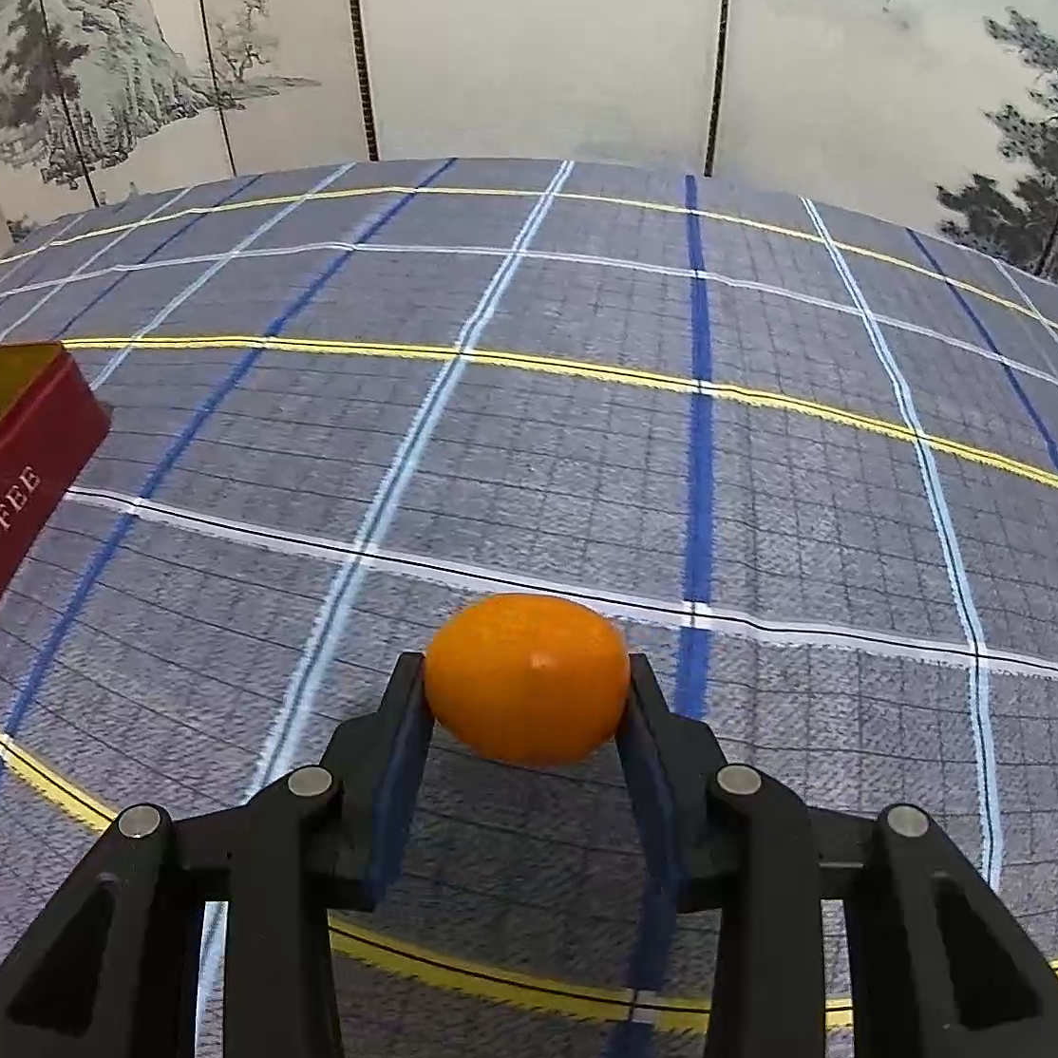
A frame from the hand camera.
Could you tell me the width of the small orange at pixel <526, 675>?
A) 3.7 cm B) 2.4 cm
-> A) 3.7 cm
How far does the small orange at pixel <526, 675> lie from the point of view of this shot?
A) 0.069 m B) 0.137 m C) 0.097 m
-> C) 0.097 m
